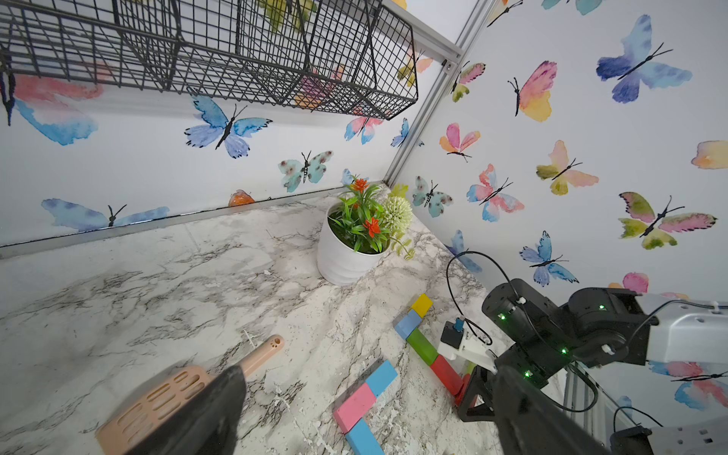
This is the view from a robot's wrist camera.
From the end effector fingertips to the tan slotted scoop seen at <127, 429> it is 12.4 in.
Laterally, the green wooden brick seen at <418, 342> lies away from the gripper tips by 3.8 in right.
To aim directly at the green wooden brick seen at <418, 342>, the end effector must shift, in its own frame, down.
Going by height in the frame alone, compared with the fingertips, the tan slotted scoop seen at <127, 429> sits lower.
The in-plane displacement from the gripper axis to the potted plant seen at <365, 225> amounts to 0.1 in left and 3.5 in down.
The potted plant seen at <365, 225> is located 12.7 in from the end effector's fingertips.
